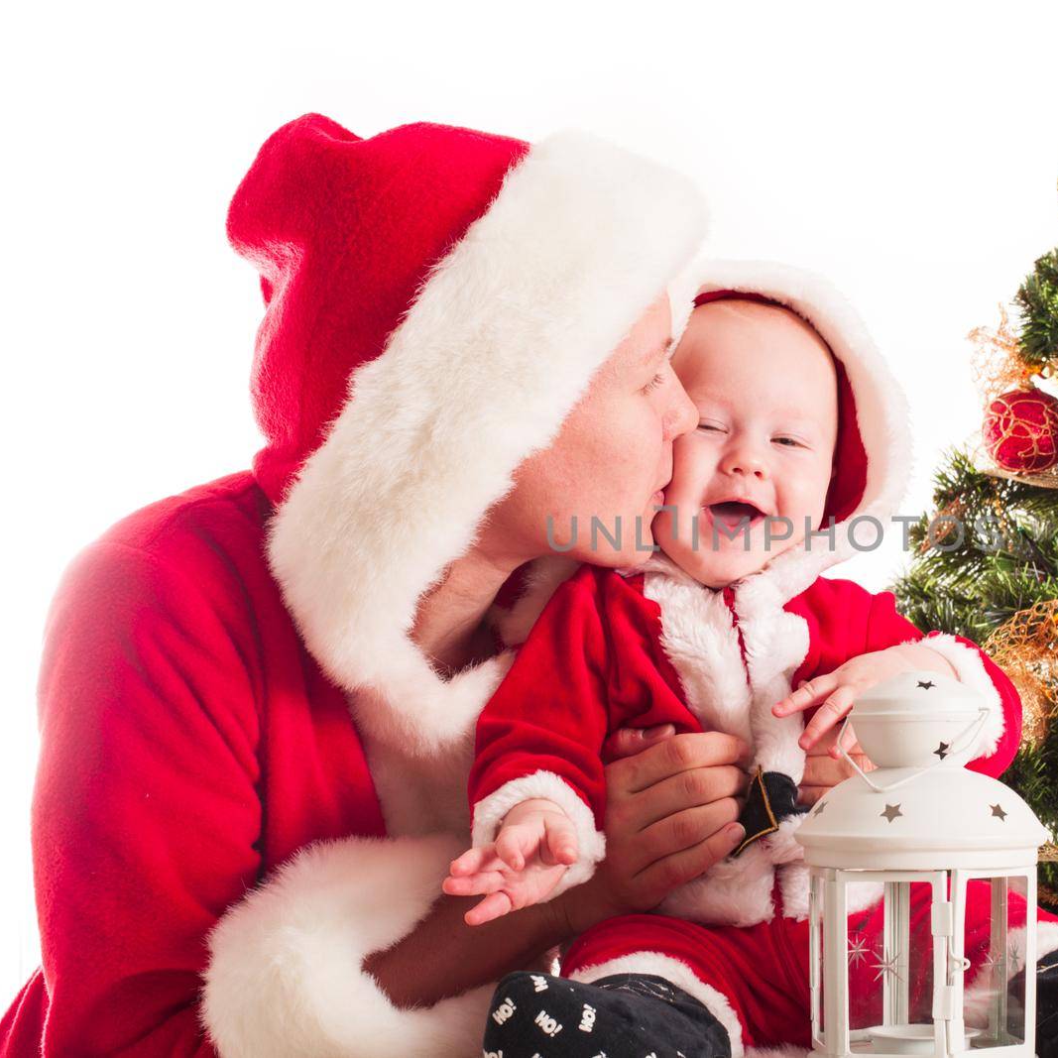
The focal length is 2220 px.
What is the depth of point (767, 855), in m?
1.391
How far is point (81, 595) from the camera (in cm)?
136.6
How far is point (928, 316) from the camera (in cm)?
225.3
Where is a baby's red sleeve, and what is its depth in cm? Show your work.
Location: (551, 724)
Opposite edges: (557, 888), (580, 571)
Span in pixels = sqrt((580 - 557)^2 + (888 - 571)^2) = 318 px
True span ≈ 19.9 cm
Depth = focal length * true span / span in pixels = 2220 * 19.9 / 318 = 138.9 cm
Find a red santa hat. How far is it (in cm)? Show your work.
Location: (427, 362)
Opposite edges: (337, 681), (494, 138)
Span in pixels = sqrt((494 - 337)^2 + (681 - 138)^2) = 565 px
True span ≈ 34.2 cm
Depth = focal length * true span / span in pixels = 2220 * 34.2 / 565 = 134.4 cm
